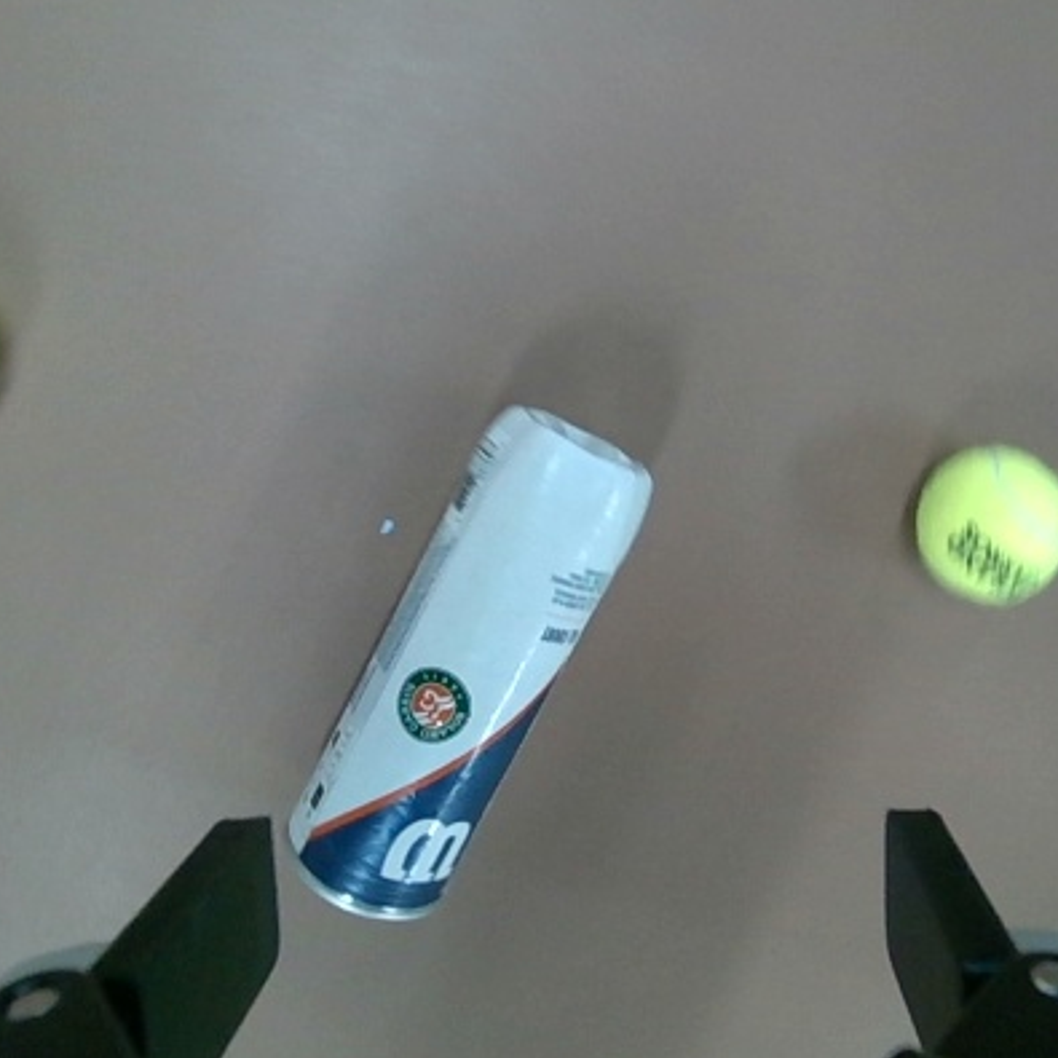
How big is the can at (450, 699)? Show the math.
True span ≈ 21.4 cm
Edge pixels: (346, 906), (586, 433)
Apparent span = √((586 - 346)² + (906 - 433)²) = 530 px
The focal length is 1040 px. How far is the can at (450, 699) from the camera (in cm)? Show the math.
Depth = focal length · true span / apparent span = 1040 · 21.4 / 530 = 42.0 cm
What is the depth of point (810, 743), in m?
0.528
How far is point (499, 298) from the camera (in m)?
0.451
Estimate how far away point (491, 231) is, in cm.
44.4
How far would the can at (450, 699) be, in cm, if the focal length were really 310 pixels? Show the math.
Depth = focal length · true span / apparent span = 310 · 21.4 / 530 = 12.5 cm
